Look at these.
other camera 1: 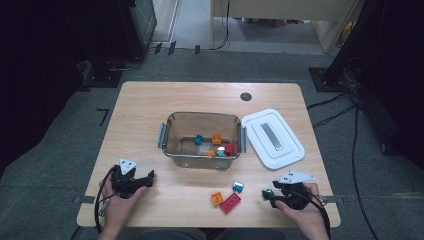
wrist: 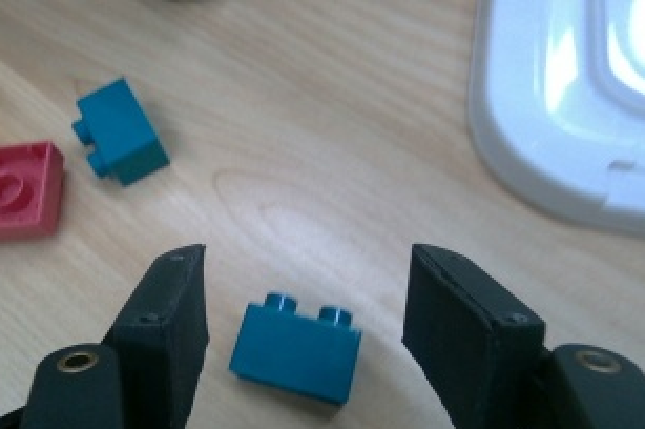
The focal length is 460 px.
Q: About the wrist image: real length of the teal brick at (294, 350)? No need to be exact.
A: 3 centimetres
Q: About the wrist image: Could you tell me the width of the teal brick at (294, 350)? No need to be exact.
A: 2 centimetres
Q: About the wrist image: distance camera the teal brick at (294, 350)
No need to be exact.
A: 12 centimetres
